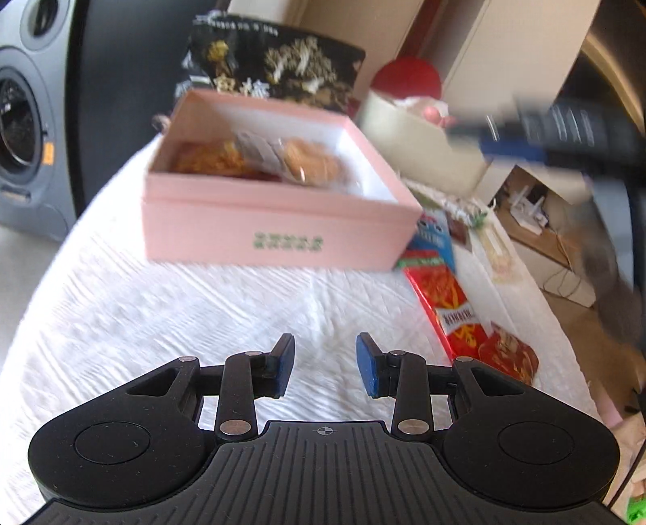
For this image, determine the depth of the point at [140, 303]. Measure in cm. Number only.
16.1
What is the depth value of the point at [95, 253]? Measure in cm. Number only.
17.1
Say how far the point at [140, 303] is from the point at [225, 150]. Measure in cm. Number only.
17.2
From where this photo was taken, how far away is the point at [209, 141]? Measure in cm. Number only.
30.0
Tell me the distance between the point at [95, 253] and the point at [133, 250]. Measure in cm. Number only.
3.0
